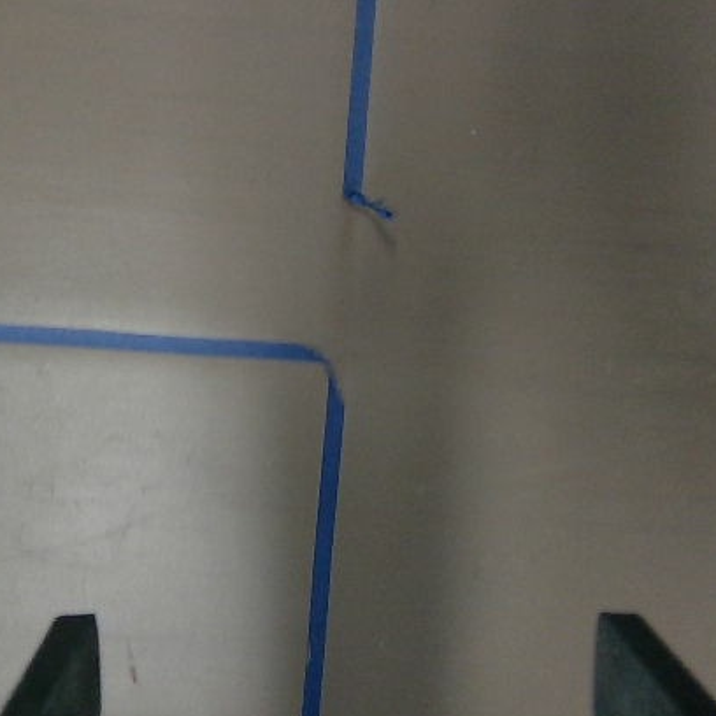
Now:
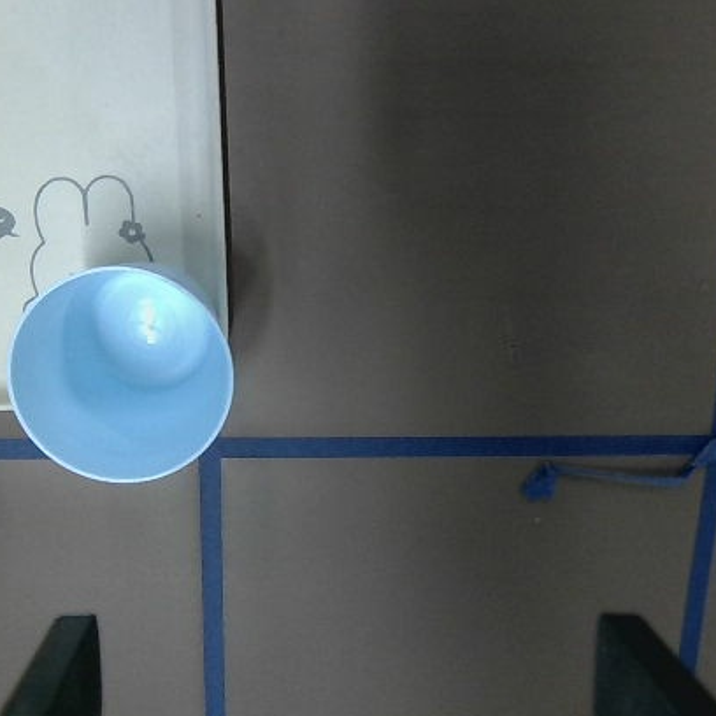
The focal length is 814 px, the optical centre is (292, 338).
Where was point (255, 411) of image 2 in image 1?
out of view
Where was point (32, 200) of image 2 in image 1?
out of view
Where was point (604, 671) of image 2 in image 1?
on the gripper
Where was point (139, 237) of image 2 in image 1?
out of view
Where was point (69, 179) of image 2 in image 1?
out of view
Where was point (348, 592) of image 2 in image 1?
out of view
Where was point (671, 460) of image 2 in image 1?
out of view
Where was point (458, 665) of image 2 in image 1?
out of view
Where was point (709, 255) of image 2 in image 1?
[288, 607]
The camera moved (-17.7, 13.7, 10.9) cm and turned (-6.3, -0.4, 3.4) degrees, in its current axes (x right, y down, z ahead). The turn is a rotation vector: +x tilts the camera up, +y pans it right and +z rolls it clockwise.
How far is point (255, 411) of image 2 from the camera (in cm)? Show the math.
Match in image 1: out of view, so can't triangulate
Depth ≈ 37.0 cm
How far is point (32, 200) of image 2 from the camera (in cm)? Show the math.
Match in image 1: out of view, so can't triangulate
Depth ≈ 34.2 cm
